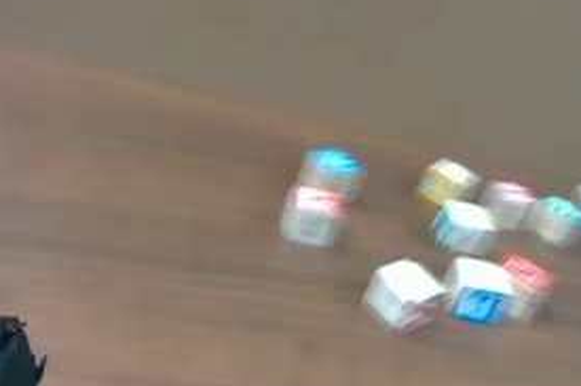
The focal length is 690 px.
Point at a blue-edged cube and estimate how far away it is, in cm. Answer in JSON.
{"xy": [463, 224], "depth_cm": 52.9}
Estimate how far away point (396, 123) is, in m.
0.673
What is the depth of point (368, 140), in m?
0.657
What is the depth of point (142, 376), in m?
0.348
